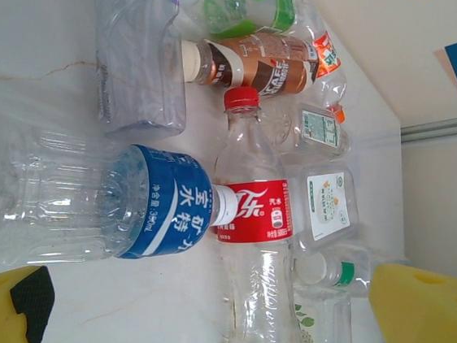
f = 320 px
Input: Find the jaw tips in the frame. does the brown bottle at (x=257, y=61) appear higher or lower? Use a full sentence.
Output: In the frame, the brown bottle at (x=257, y=61) appears higher than the jaw tips.
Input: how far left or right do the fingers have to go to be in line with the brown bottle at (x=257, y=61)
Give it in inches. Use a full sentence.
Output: The sideways correction needed to align the end effector with the brown bottle at (x=257, y=61) is 1.7 in right.
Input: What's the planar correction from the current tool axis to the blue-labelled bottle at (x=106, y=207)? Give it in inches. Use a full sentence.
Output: To line the gripper up with the blue-labelled bottle at (x=106, y=207) in its own frame, it should move 2.4 in left and 1.5 in down.
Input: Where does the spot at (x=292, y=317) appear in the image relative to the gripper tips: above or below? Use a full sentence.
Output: The spot at (x=292, y=317) appears below the gripper tips in the image.
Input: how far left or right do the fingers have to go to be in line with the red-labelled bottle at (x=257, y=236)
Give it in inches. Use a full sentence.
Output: The sideways correction needed to align the end effector with the red-labelled bottle at (x=257, y=236) is 1.5 in right.
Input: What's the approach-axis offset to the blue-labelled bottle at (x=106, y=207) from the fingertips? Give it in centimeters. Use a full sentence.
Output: In the pointing direction, the distance still to close between the jaws and the blue-labelled bottle at (x=106, y=207) is 9.4 cm.
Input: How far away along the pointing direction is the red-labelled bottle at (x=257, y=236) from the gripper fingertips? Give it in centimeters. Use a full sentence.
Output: Looking down the gripper's axis, the fingertips are behind the red-labelled bottle at (x=257, y=236) by 12.3 cm.
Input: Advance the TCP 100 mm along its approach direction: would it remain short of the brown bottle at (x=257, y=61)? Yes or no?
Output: Yes.
